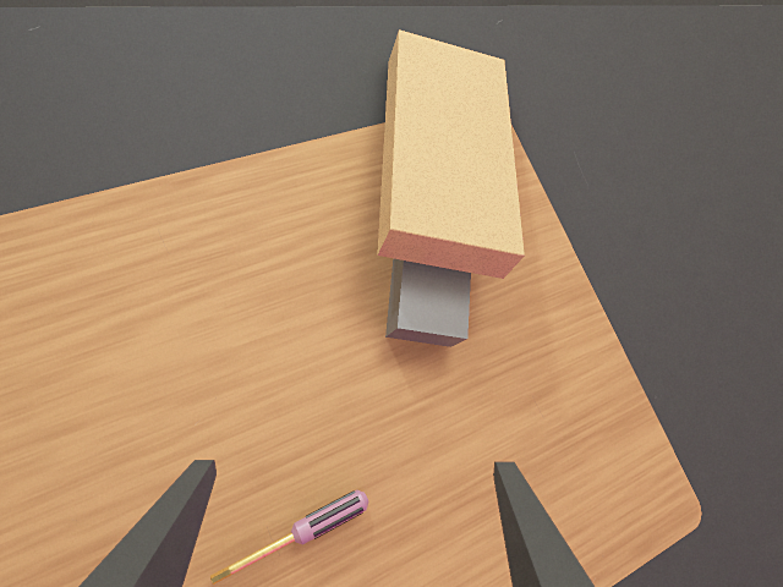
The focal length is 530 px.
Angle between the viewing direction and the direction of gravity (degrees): 22
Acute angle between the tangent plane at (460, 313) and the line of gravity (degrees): 90
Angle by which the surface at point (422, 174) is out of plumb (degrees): 78
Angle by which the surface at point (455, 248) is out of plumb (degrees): 13
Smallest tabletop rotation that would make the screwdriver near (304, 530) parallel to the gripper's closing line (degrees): 26
